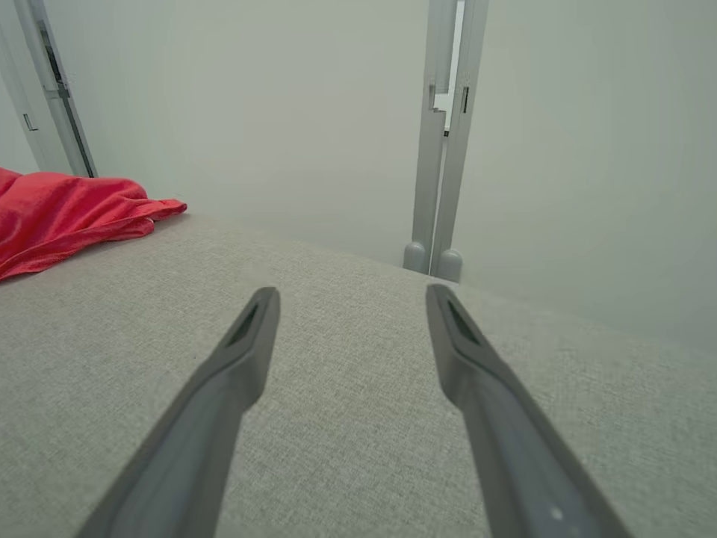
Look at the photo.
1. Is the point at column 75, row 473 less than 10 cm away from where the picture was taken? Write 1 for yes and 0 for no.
0
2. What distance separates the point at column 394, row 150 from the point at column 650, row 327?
48.2 cm
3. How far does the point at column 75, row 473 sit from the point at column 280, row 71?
67.7 cm
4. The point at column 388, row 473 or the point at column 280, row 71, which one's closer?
the point at column 388, row 473
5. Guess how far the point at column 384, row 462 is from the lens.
17.8 cm
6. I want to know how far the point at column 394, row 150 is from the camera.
63.3 cm
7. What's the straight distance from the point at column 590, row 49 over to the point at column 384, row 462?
53.5 cm
